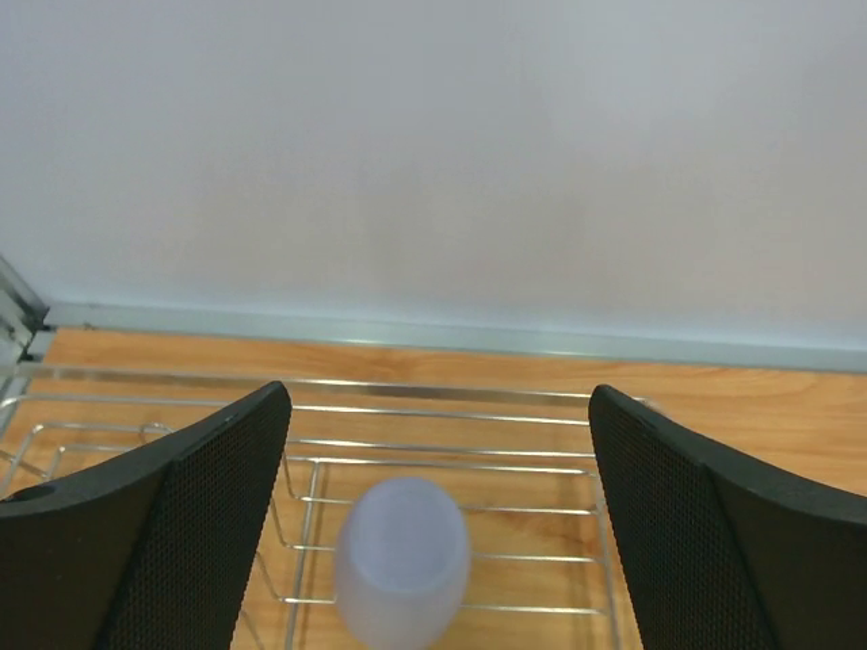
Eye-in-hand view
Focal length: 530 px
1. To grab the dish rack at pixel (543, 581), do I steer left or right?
right
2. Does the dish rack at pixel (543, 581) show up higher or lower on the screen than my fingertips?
lower
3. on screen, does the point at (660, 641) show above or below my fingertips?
below
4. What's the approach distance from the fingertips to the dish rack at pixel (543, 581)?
19 millimeters
